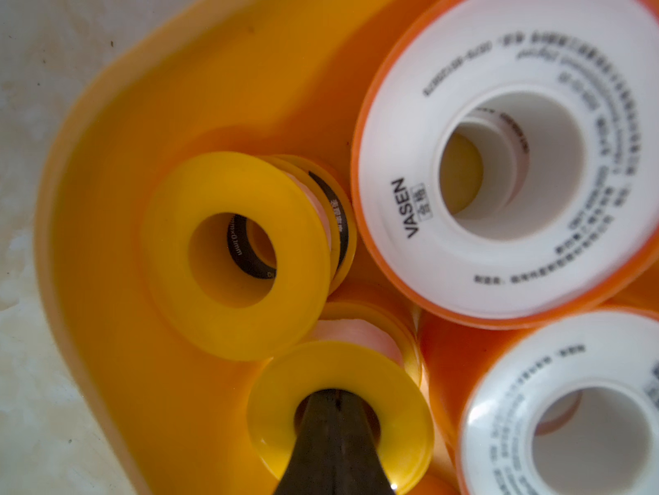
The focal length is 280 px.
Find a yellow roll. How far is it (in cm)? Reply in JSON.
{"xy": [243, 317], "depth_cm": 8.0}
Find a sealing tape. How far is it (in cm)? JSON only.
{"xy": [633, 439], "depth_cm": 7.3}
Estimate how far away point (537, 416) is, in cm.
6.9
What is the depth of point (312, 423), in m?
0.07
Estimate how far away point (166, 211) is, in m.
0.07
